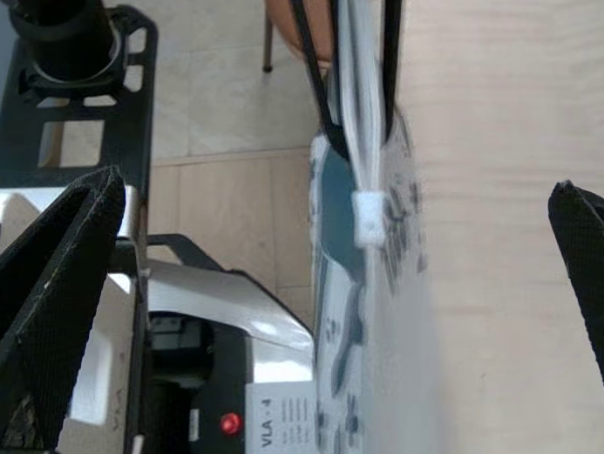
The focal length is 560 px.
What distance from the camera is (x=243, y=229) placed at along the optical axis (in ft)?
3.967

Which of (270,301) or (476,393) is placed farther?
(270,301)

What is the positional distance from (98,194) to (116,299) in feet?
1.200

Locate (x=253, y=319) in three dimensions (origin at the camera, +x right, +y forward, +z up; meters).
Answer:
(-0.074, 0.849, -0.138)

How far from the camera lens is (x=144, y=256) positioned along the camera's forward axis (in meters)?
0.538

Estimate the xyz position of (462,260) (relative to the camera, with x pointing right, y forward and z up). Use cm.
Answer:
(9.0, 32.0, -1.9)

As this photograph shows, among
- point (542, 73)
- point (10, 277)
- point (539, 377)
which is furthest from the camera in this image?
point (542, 73)

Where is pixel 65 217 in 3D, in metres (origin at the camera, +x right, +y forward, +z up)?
(-0.043, 0.101, 0.002)

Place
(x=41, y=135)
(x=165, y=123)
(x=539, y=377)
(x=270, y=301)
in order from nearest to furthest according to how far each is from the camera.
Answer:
(x=539, y=377) → (x=41, y=135) → (x=270, y=301) → (x=165, y=123)

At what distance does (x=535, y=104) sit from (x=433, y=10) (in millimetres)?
99

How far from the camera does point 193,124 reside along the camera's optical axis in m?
1.335

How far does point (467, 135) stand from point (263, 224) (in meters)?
0.880

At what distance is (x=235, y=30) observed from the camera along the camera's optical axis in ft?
4.762

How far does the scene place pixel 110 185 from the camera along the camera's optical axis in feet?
0.362

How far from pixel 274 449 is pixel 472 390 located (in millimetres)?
542

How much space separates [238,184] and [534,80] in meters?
0.940

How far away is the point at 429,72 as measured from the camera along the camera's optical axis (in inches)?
14.63

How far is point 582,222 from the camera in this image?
110 mm

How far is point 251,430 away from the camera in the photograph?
0.783 m

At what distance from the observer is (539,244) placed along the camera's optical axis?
0.320 metres

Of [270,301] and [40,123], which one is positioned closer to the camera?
[40,123]

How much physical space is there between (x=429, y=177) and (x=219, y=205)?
932 mm

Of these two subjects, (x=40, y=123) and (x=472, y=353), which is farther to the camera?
(x=40, y=123)
